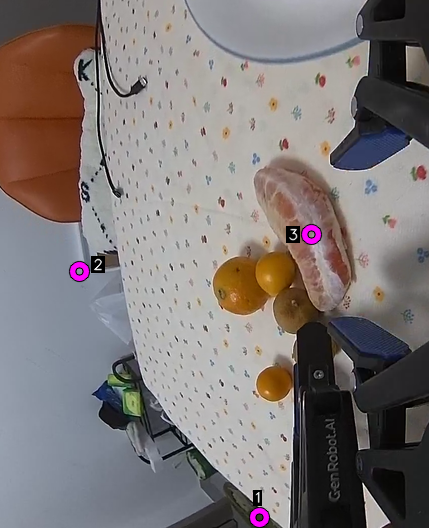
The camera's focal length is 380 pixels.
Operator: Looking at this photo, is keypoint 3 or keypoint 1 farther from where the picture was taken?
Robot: keypoint 1
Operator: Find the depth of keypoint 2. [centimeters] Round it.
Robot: 172
